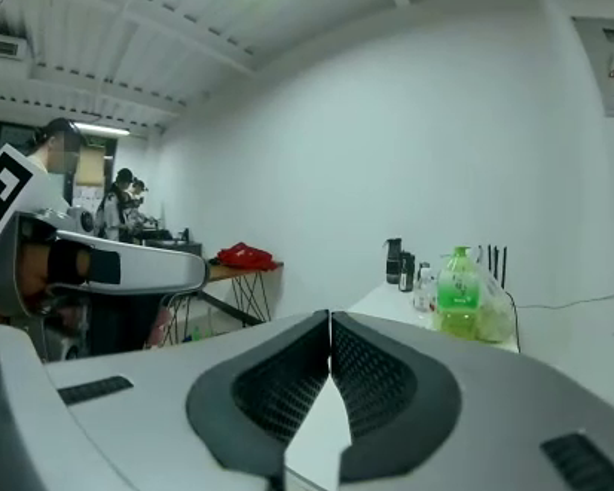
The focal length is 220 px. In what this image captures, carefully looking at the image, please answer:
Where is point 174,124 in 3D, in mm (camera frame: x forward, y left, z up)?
(3205, 2320, 1956)

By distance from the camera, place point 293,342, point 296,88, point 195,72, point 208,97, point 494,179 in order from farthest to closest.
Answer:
point 208,97
point 195,72
point 296,88
point 494,179
point 293,342

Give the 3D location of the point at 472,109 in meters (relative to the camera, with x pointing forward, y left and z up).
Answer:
(0.918, -0.938, 0.738)

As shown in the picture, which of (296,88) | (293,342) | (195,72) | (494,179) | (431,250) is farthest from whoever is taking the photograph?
(195,72)

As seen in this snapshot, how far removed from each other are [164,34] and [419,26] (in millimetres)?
2392

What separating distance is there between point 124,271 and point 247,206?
83.67 inches

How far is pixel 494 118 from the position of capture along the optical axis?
0.856 m

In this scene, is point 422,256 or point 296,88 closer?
point 422,256

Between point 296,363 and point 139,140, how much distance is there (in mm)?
5294

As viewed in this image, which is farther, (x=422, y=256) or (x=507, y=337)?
(x=422, y=256)

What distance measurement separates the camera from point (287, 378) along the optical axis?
0.085 metres

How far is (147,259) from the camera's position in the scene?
0.123 metres

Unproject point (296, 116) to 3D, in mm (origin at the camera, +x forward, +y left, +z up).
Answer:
(1691, 105, 1075)

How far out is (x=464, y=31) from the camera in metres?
0.808

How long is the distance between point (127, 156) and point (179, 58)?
269.2cm

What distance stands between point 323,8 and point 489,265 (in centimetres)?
230.2

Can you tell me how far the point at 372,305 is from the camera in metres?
0.938

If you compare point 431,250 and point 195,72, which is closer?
point 431,250

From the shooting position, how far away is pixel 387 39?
44.45 inches

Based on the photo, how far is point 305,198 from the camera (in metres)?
1.721

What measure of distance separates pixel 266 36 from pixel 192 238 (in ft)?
8.450

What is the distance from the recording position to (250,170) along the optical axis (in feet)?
6.841

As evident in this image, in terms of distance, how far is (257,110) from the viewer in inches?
77.79
